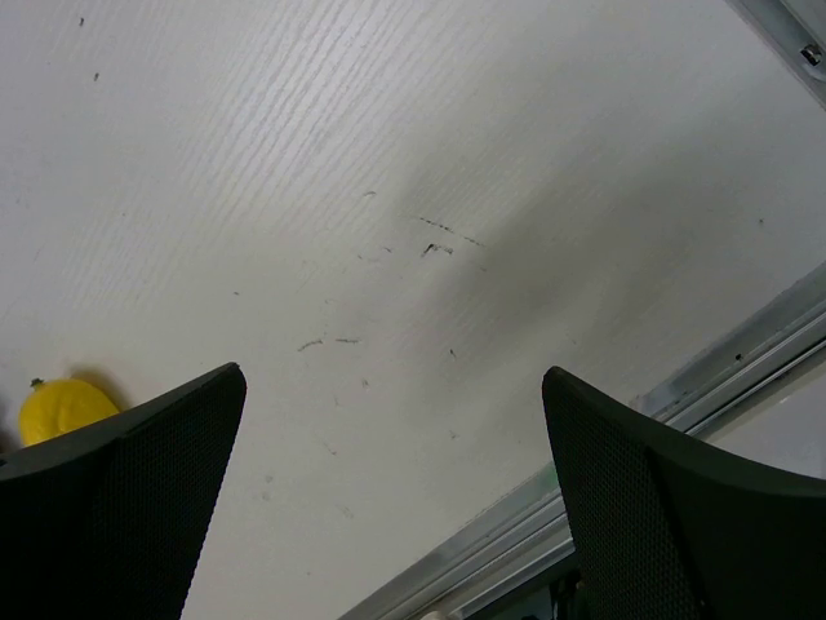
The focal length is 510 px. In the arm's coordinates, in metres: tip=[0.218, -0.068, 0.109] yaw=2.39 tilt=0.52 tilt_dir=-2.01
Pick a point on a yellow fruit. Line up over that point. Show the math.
Yellow fruit: pixel (65, 406)
Spot straight below the gripper: (437, 271)
Error right in the picture ≈ -0.205 m
Error up in the picture ≈ -0.084 m
Picture right, in the arm's axes = (cos(yaw), sin(yaw)) = (cos(2.39), sin(2.39)) = (-0.731, 0.683)
Picture up, in the arm's axes = (-sin(yaw), cos(yaw)) = (-0.683, -0.731)
Move = error right × picture right + error up × picture up = -0.205 × (-0.731, 0.683) + (-0.084) × (-0.683, -0.731) = (0.207, -0.079) m
Goal = tip + move = (0.218, -0.068) + (0.207, -0.079) = (0.425, -0.147) m
Distance to move = √(0.207² + (-0.079)²) = 0.222 m
Lined up to begin with (within 0.02 m)? 0.222 ≥ 0.02, so no
